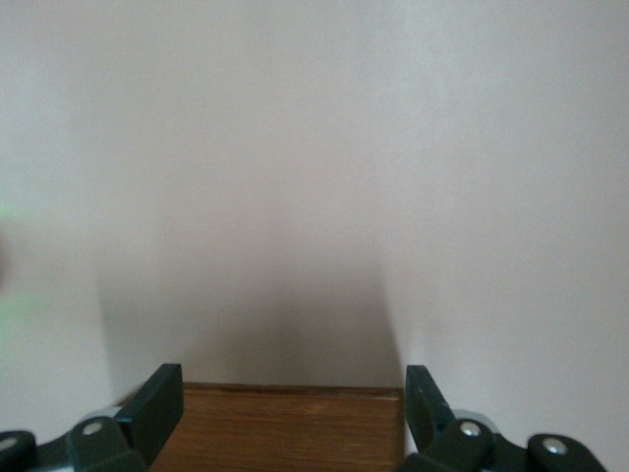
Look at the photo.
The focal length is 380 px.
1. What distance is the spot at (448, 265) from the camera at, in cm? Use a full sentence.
The z-distance from the camera to the spot at (448, 265) is 42.0 centimetres.
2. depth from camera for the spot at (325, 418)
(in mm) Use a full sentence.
Along the camera's viewing axis, the spot at (325, 418) is 396 millimetres out.
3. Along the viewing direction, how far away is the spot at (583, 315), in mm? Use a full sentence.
The distance between the lens and the spot at (583, 315) is 396 millimetres.
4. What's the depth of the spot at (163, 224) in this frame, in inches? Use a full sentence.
Measured from the camera, the spot at (163, 224) is 19.3 inches away.
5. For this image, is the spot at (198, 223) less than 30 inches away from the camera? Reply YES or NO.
YES
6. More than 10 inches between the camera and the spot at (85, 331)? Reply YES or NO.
YES
